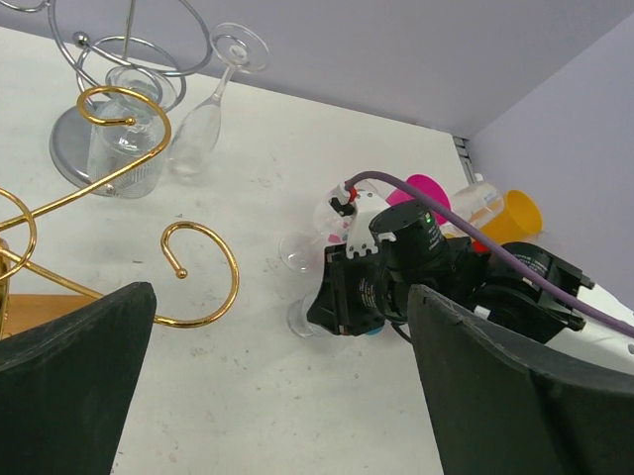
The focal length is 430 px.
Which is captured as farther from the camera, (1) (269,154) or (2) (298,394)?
(1) (269,154)

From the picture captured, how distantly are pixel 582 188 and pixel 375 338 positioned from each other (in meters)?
0.523

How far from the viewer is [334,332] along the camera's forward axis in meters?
0.497

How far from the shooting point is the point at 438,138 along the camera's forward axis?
100.9cm

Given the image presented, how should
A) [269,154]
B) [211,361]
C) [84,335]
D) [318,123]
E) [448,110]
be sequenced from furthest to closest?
1. [448,110]
2. [318,123]
3. [269,154]
4. [211,361]
5. [84,335]

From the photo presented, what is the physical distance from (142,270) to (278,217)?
23.1cm

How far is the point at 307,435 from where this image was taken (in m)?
0.557

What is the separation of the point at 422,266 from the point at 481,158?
2.557 ft

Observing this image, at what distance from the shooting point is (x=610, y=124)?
819mm

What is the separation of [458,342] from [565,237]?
0.897 metres

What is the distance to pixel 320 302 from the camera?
524 millimetres

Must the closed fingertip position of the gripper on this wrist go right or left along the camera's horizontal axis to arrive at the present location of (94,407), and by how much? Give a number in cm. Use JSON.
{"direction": "left", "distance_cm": 4.2}

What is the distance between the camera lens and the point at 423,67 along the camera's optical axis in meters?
0.833

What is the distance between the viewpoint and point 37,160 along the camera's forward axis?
1.750 ft

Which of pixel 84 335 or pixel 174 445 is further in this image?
pixel 174 445

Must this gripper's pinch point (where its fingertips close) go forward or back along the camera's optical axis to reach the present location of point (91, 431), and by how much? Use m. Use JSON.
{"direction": "back", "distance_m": 0.048}

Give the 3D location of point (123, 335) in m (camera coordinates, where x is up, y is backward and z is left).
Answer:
(-0.028, -0.120, 0.056)

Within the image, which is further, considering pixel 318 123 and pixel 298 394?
pixel 318 123

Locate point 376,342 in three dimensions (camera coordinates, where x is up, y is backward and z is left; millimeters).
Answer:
(-166, -675, -93)

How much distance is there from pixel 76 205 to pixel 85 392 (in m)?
0.513

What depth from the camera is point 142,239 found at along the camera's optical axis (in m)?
0.559

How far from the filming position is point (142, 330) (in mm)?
134

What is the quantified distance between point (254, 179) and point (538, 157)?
0.623m

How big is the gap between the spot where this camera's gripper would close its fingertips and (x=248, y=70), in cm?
36.3

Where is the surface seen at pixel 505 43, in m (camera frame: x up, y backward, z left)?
(0.360, -0.811, -0.348)

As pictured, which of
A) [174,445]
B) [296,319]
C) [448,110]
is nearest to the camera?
[174,445]

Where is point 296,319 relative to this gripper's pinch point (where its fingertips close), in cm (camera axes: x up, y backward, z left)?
(-10.0, -47.3, 1.7)
